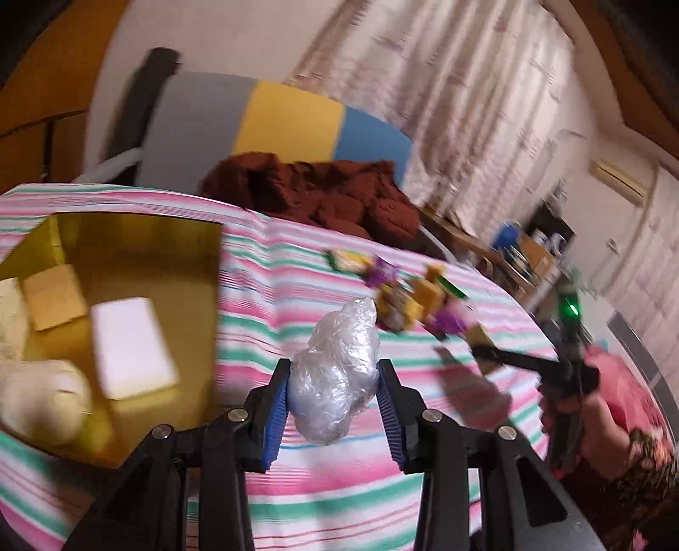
Query: What's the straight distance from the spot at x=408, y=461 over to the spot at x=350, y=336? (Unit: centimetres)
Result: 6.6
Query: Estimate the true distance between the spot at x=158, y=236 and the spot at x=547, y=308. (Unit: centimetres)
Result: 315.7
Query: How far away does the spot at x=408, y=461 sit from the point where this was shot? (Unit: centimetres)
Result: 6.1
Query: Need depth of the spot at x=158, y=236 from the camera. (Unit: centimetres)
Result: 26.9
Query: How far away does the spot at x=458, y=192 sit from the point where this was shot? (Unit: centimetres)
Result: 127.4
Query: Give the depth of the spot at x=340, y=281 relative to the camera. (Unit: centimetres)
Result: 39.6
Query: distance from camera to the spot at x=547, y=308? (Unit: centimetres)
Result: 212.8
Query: What's farther from the viewpoint: the spot at x=350, y=336 or the spot at x=141, y=254?
Result: spot at x=141, y=254
